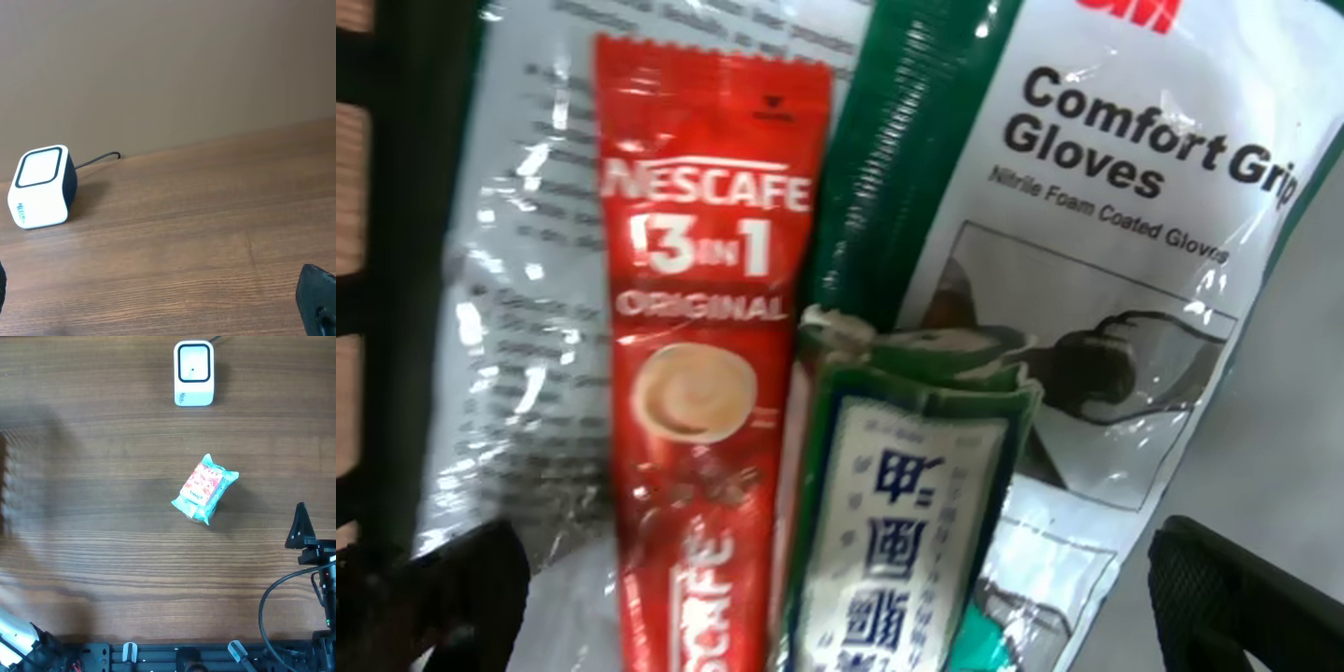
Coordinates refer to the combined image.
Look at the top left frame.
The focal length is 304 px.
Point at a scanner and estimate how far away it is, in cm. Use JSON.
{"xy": [42, 186], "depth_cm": 45.5}
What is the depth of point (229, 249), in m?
0.34
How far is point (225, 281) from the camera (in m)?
0.31
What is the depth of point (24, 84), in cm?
57.4
